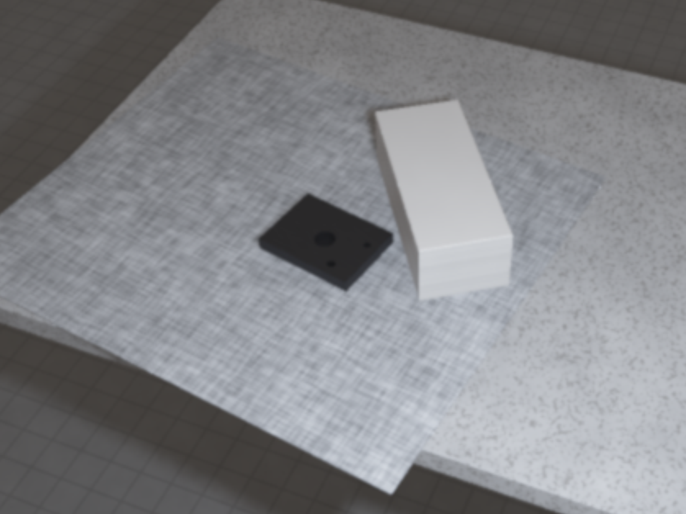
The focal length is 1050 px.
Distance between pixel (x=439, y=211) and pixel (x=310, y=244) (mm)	134 mm
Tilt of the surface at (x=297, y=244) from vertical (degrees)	90°
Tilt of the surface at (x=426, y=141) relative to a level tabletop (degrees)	0°
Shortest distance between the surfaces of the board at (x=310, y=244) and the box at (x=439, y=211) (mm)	7 mm
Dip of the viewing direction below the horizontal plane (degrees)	46°
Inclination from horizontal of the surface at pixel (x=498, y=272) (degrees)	90°
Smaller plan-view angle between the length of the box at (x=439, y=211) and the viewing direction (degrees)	6°
